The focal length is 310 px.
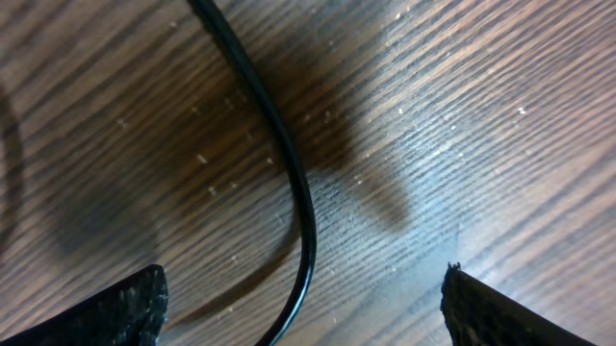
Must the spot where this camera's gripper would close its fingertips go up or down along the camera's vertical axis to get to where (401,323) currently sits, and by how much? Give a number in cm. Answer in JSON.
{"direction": "down", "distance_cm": 3.0}

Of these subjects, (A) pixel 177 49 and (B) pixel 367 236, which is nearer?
(A) pixel 177 49

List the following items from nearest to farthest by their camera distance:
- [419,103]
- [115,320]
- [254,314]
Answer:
[115,320], [419,103], [254,314]

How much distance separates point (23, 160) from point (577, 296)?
213mm

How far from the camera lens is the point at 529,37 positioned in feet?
0.283

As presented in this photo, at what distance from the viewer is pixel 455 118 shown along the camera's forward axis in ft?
0.310

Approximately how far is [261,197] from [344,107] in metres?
0.038

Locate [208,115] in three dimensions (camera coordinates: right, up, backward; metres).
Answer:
(-0.028, 0.016, -0.087)

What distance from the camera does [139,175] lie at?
0.303 ft

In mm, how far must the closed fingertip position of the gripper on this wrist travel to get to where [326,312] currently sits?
38

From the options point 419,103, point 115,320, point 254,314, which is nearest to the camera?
point 115,320

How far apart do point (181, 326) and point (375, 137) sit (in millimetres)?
102

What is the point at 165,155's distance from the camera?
9.1 cm

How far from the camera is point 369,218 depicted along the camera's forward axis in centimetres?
10.7

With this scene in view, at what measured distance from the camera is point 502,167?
0.104 meters

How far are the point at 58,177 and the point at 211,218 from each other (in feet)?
0.147

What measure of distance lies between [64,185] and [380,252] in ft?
0.340

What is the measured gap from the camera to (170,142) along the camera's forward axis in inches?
3.51

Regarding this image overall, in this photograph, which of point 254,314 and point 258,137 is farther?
point 254,314

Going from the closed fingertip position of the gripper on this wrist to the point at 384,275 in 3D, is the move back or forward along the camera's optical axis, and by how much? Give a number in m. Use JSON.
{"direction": "forward", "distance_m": 0.024}

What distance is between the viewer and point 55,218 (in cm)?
9.5

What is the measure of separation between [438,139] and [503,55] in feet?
0.095

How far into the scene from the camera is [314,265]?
112mm

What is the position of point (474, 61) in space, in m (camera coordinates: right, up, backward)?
(0.047, 0.032, -0.088)

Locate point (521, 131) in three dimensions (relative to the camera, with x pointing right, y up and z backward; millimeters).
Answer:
(67, 13, -99)

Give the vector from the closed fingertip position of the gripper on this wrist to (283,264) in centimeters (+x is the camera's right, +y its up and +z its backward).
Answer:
(-0.8, 0.1, -1.7)

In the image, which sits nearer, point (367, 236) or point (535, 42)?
point (535, 42)
